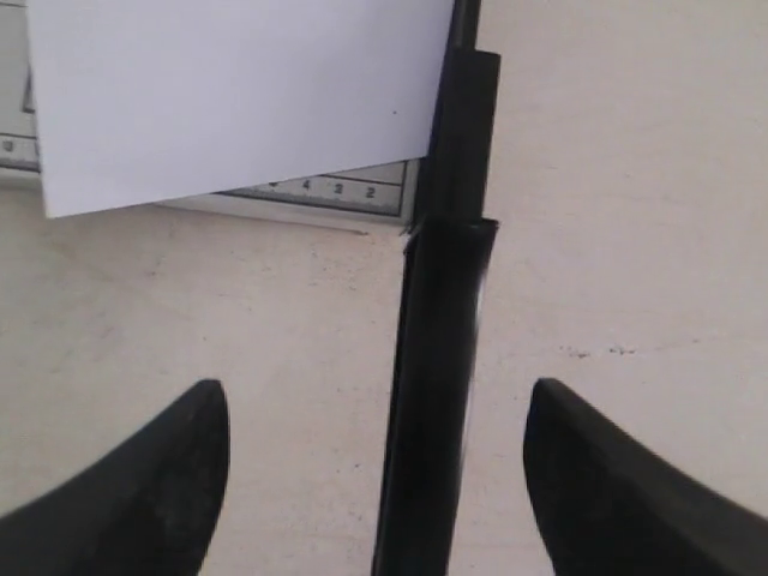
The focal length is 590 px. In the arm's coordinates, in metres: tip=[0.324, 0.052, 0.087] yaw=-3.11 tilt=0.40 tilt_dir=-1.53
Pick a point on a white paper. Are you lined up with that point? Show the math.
White paper: at (172, 99)
Spot straight below the gripper: (376, 361)
Gap right in the picture ≈ -0.066 m
Gap up in the picture ≈ 0.085 m
Picture right, in the arm's axes = (cos(yaw), sin(yaw)) = (cos(-3.11), sin(-3.11)) = (-1.000, -0.032)
Picture up, in the arm's axes = (-sin(yaw), cos(yaw)) = (0.032, -1.000)
Move = gap right * picture right + gap up * picture up = -0.066 * (-1.000, -0.032) + 0.085 * (0.032, -1.000) = (0.069, -0.083) m
Goal = tip + move = (0.324, 0.052) + (0.069, -0.083) = (0.393, -0.031) m
Length of the move = sqrt(0.069^2 + (-0.083)^2) = 0.108 m
Lined up (within 0.02 m)? 0.108 >= 0.02, so no
